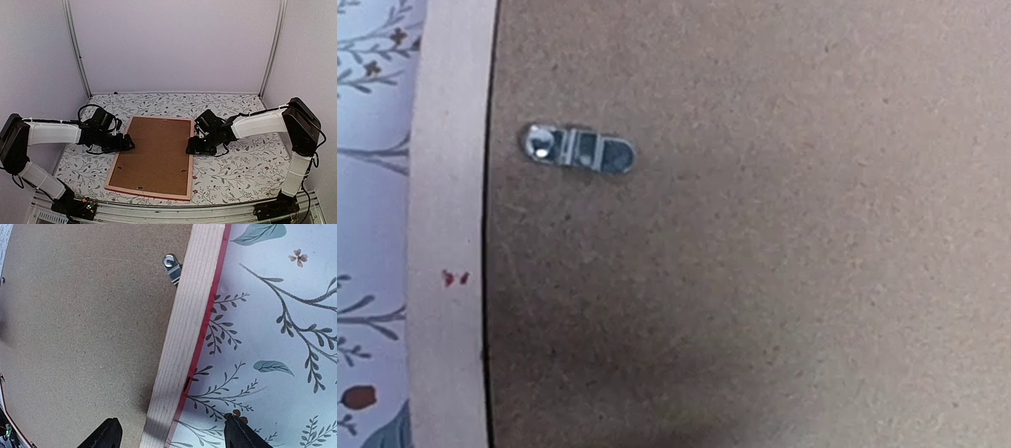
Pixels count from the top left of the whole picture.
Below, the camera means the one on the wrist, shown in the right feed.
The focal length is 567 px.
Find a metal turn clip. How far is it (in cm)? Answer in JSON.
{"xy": [578, 149], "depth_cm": 12.9}
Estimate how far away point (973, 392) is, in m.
0.175
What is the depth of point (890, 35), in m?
0.167
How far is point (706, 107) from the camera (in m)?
0.142
